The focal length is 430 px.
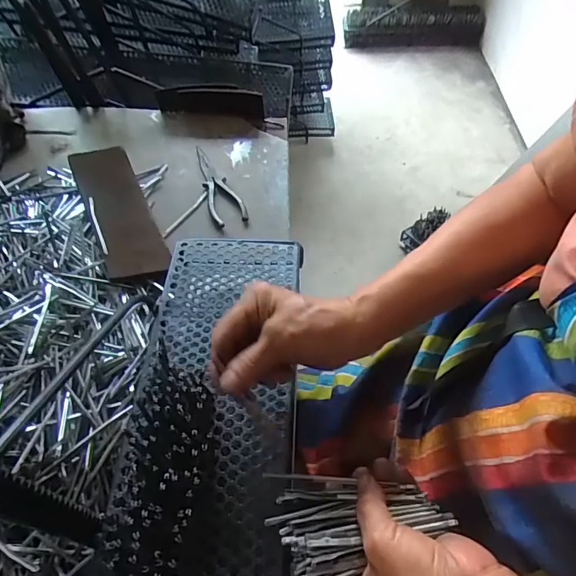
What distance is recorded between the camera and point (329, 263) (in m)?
1.276

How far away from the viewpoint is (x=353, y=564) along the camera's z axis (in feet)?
0.943

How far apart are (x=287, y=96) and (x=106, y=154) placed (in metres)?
0.413

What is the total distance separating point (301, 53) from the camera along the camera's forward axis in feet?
4.169

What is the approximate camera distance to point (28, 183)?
0.676 m

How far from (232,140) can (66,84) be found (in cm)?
30.5

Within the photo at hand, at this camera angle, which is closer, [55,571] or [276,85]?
[55,571]

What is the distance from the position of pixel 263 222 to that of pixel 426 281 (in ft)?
1.119

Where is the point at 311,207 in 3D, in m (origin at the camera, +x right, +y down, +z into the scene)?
(0.075, -0.262, 1.415)

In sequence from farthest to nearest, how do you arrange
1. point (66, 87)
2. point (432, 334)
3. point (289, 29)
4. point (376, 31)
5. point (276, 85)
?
point (376, 31), point (289, 29), point (276, 85), point (66, 87), point (432, 334)

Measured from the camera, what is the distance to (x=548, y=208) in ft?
1.112

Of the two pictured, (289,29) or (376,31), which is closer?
(289,29)

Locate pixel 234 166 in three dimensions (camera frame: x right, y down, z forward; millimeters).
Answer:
(-87, -197, 706)

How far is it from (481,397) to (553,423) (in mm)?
70

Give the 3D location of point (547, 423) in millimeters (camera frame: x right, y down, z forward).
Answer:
(150, 78, 252)

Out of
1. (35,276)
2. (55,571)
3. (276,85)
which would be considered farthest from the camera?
(276,85)

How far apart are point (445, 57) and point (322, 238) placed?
3.905 feet

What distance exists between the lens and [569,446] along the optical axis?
0.819 feet

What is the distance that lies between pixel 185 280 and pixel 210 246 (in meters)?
0.054

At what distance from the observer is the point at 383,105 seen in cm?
166.0

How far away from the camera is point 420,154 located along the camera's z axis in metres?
1.516

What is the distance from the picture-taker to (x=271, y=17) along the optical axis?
3.867 feet

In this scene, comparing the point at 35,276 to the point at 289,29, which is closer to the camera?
the point at 35,276
